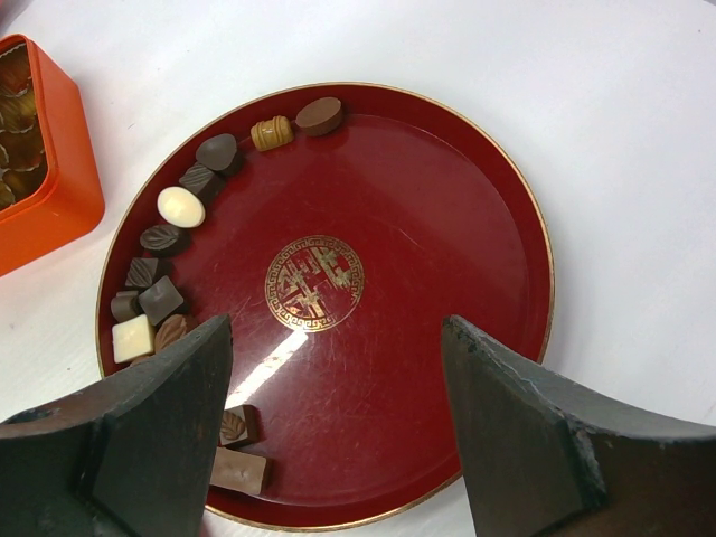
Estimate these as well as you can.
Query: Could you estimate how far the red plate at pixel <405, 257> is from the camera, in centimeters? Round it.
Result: roughly 32cm
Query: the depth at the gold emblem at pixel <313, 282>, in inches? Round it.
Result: roughly 13in
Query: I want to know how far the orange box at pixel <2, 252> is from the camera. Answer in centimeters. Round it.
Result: roughly 36cm
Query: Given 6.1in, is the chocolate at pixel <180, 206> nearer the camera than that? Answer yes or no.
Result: no
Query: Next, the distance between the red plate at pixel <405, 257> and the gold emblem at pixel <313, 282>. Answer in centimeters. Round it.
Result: roughly 6cm
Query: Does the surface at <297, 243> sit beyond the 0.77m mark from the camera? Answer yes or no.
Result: no
